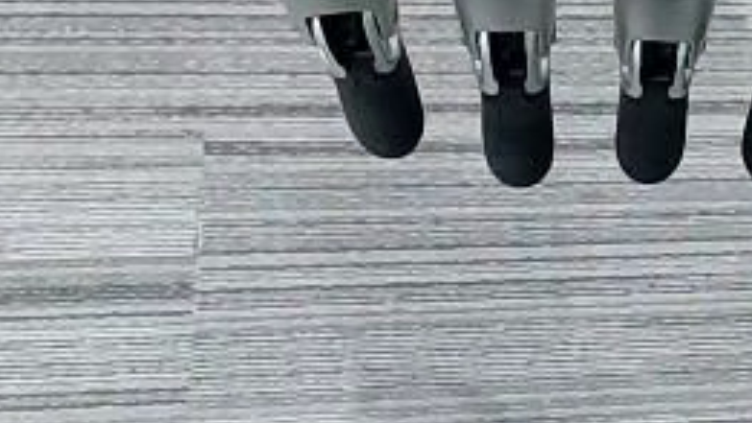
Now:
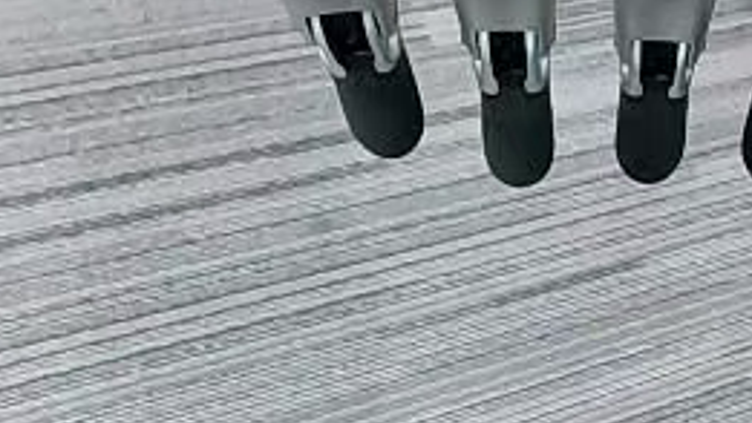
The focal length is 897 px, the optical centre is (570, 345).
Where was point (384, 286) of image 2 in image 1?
[641, 273]
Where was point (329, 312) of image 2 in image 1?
[581, 287]
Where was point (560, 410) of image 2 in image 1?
out of view
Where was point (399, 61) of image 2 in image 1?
on the gripper
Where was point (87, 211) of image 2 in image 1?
hidden
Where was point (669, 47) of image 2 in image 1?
on the gripper
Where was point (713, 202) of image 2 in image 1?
out of view
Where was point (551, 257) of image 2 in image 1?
out of view
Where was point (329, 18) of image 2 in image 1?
on the gripper
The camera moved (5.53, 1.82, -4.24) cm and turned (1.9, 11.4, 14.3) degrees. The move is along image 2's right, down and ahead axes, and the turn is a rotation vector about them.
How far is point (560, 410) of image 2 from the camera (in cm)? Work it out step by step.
In image 1: out of view, so can't triangulate
Depth: about 65.1 cm
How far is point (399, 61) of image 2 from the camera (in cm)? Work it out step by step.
In image 1: it moves with the camera, so can't triangulate
Depth: about 16.2 cm
